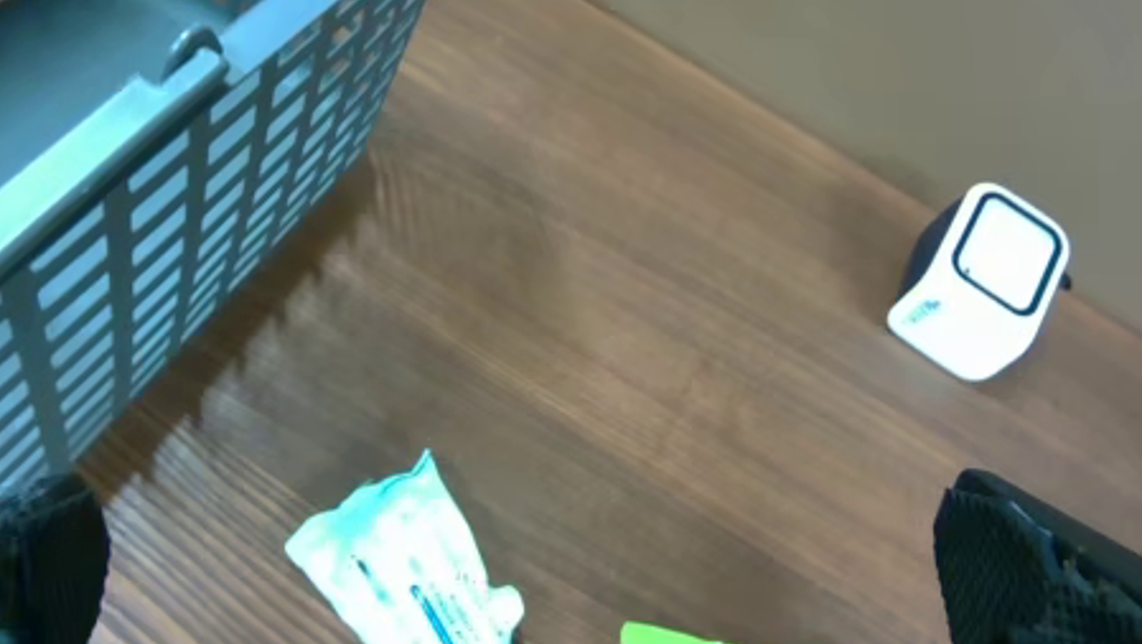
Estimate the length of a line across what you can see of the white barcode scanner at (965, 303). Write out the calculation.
Physical size ≈ 14.1 cm
Edge pixels: (929, 358), (1032, 206)
Size in the image = √((1032 - 929)² + (358 - 206)²) = 184 px
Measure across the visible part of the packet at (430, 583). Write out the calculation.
Physical size ≈ 6.7 cm
Edge pixels: (356, 631), (477, 555)
Size in the image = √((477 - 356)² + (631 - 555)²) = 143 px
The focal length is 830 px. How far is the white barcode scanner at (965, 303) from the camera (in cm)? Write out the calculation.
Depth = focal length × physical size / size in the image = 830 × 14.1 / 184 = 63.6 cm
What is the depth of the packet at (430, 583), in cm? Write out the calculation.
Depth = focal length × physical size / size in the image = 830 × 6.7 / 143 = 38.9 cm
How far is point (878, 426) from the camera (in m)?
0.58
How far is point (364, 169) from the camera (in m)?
0.57
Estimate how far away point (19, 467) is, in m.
0.31
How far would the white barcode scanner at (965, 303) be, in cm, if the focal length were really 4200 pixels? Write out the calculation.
Depth = focal length × physical size / size in the image = 4200 × 14.1 / 184 = 321.8 cm
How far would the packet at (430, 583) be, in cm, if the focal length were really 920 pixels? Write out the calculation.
Depth = focal length × physical size / size in the image = 920 × 6.7 / 143 = 43.1 cm
